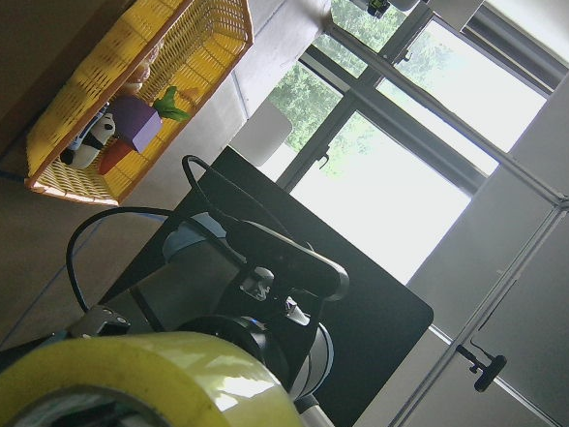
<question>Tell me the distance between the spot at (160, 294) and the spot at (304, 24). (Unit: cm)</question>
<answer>About 107.2 centimeters.</answer>
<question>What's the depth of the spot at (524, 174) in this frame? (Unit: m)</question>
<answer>Around 1.334 meters.</answer>
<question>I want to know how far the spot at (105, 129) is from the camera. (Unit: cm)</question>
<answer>63.3 centimeters from the camera.</answer>
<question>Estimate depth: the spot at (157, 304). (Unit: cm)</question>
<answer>Looks like 37.8 centimeters.</answer>
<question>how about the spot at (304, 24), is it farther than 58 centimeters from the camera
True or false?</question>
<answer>true</answer>
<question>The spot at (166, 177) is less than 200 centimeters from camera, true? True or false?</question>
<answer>true</answer>
